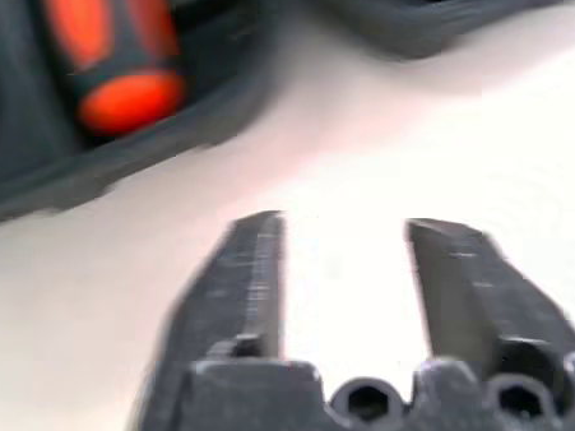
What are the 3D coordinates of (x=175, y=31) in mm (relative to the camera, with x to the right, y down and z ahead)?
(-33, -55, 151)

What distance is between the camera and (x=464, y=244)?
84 millimetres

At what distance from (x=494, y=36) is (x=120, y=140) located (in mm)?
110

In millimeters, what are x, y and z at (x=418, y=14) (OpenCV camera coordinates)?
(36, -55, 135)

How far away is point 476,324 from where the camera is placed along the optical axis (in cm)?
6.9

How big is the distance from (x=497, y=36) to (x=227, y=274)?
0.117m

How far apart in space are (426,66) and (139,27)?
8.1 centimetres

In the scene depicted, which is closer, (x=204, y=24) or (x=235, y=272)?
(x=235, y=272)

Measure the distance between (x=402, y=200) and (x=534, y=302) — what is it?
0.071m

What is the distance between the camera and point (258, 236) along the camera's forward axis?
0.086 m

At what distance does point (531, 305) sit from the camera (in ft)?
0.229

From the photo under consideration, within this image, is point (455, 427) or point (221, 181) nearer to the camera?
point (455, 427)

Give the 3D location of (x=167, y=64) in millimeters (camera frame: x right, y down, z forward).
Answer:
(-32, -41, 138)

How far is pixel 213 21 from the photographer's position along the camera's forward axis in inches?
5.93

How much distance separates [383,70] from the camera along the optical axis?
14.7cm

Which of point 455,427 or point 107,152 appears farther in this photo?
point 107,152

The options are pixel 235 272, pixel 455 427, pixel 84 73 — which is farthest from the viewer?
pixel 84 73

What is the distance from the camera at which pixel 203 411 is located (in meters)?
0.053

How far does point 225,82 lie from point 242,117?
0.011 m

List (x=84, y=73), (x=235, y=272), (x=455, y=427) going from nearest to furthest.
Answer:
(x=455, y=427), (x=235, y=272), (x=84, y=73)

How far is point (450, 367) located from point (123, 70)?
0.362ft

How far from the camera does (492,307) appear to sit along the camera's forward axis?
0.069 m

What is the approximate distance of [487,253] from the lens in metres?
0.081
